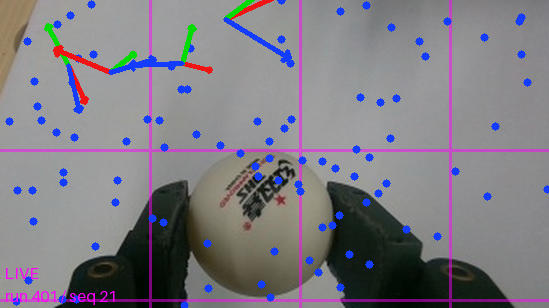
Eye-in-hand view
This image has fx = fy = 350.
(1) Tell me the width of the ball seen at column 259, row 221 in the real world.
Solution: 34 millimetres.
